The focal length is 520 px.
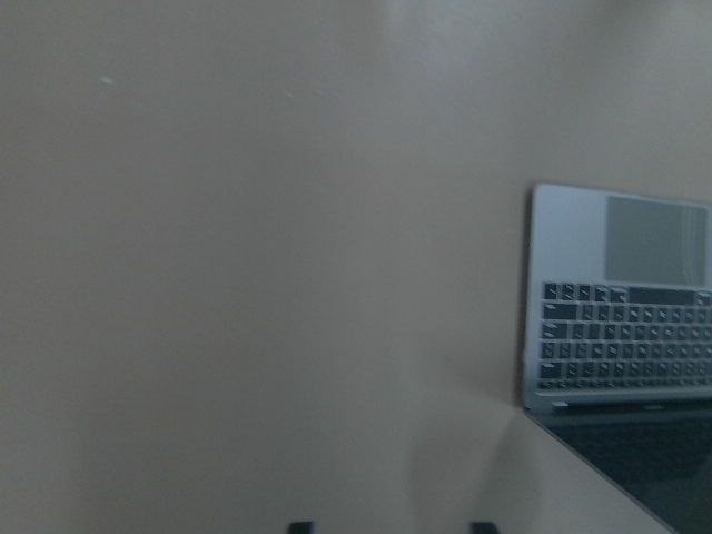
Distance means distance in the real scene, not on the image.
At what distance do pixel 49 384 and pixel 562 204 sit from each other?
451 mm

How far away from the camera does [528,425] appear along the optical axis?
483mm

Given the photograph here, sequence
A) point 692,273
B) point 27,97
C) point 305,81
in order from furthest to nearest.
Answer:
point 692,273 → point 305,81 → point 27,97

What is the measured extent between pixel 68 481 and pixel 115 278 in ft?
0.473

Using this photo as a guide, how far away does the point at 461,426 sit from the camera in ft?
1.507

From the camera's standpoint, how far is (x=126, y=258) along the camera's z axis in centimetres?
37.3

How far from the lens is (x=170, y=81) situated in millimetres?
385

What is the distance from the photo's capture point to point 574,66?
50.7 cm

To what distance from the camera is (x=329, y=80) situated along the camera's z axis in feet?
1.396

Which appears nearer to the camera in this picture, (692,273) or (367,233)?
(367,233)

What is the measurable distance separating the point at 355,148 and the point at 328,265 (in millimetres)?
100

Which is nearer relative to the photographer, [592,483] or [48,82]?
[48,82]

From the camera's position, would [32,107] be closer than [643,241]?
Yes

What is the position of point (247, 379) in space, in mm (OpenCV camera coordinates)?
(-84, 85, 400)

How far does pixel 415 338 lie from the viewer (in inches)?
17.59

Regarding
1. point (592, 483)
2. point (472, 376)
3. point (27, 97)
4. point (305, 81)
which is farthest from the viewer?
point (592, 483)

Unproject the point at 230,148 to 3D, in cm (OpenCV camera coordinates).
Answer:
(-9.7, -9.4, 39.9)

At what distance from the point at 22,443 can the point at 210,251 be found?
0.594ft

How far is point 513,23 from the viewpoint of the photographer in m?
0.485

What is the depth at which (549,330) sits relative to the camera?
1.578ft

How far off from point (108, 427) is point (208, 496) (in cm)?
9.0

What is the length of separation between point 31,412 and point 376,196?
30.0 cm

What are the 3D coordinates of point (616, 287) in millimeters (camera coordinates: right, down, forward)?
(255, 17, 508)
